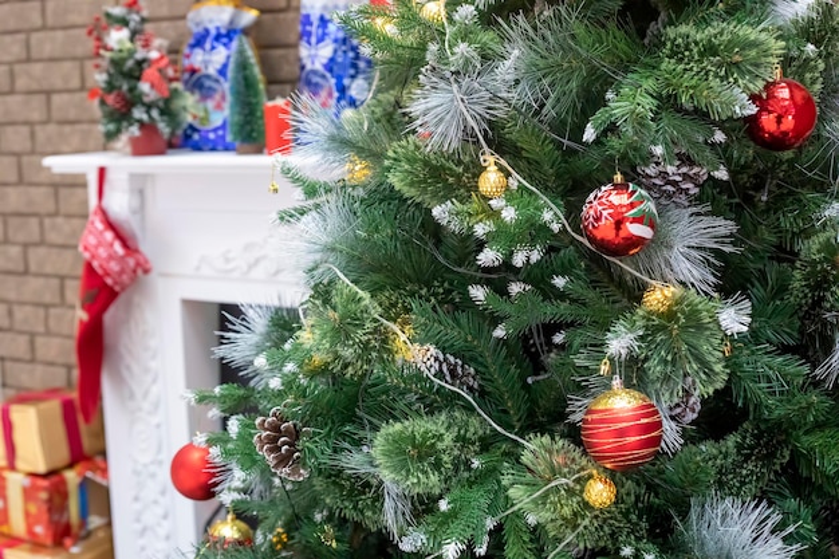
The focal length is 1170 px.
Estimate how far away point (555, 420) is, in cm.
130.4
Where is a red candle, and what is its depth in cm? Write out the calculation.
Position in the image: (278, 126)
Edges: (276, 153), (278, 99)
Size in pixels = √((278 - 276)² + (153 - 99)²) = 54 px
Actual size ≈ 8.5 cm
Distance = focal length × actual size / size in pixels = 1170 × 8.5 / 54 = 184.2 cm
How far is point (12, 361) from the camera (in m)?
2.83
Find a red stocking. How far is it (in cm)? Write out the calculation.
Position in the image: (101, 296)
Edges: (85, 420), (103, 170)
Size in pixels = √((103 - 85)² + (420 - 170)²) = 251 px
Actual size ≈ 48.7 cm
Distance = focal length × actual size / size in pixels = 1170 × 48.7 / 251 = 227.0 cm
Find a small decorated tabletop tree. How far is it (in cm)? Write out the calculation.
Position in the image: (247, 99)
Edges: (243, 35), (249, 152)
Size in pixels = √((249 - 243)² + (152 - 35)²) = 117 px
Actual size ≈ 20.5 cm
Distance = focal length × actual size / size in pixels = 1170 × 20.5 / 117 = 205.0 cm
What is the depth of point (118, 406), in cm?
245.4
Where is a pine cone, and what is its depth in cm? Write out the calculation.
Position in the image: (280, 445)
Edges: (267, 417), (295, 480)
Size in pixels = √((295 - 267)² + (480 - 417)²) = 69 px
Actual size ≈ 7.5 cm
Distance = focal length × actual size / size in pixels = 1170 × 7.5 / 69 = 127.2 cm
